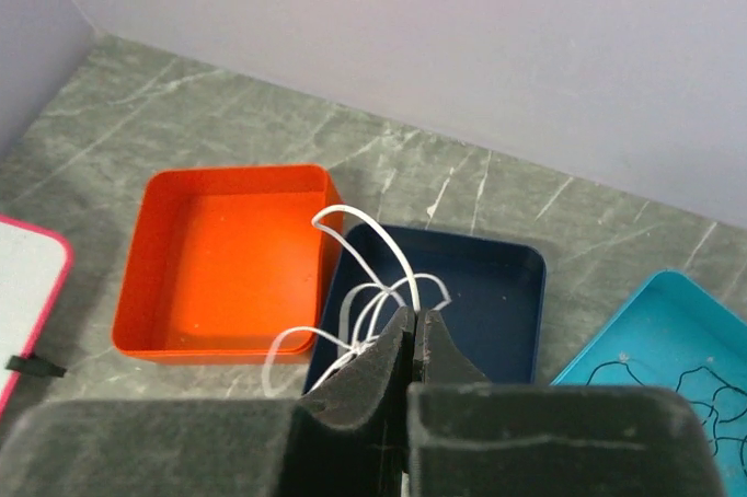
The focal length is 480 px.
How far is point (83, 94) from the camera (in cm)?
58.3
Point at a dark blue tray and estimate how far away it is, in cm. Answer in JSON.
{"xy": [490, 270], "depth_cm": 46.8}
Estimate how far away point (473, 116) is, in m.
0.488
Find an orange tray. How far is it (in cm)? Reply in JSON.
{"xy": [231, 259], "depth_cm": 48.8}
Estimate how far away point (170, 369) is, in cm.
45.4
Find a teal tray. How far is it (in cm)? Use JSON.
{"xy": [677, 344], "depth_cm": 43.4}
